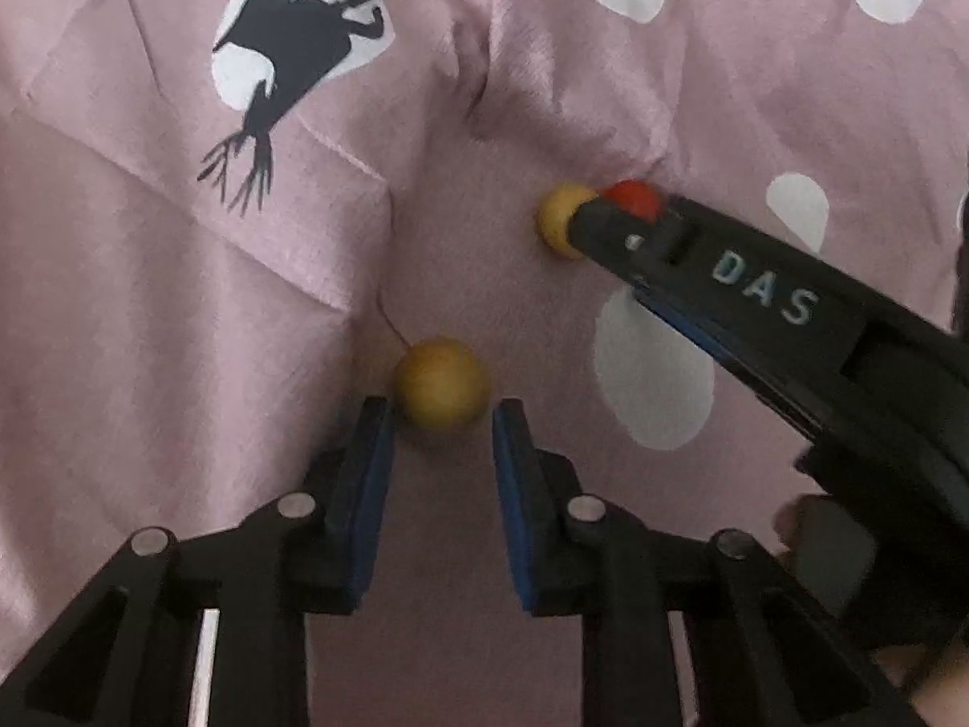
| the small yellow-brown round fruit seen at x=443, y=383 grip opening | 1.0 inches |
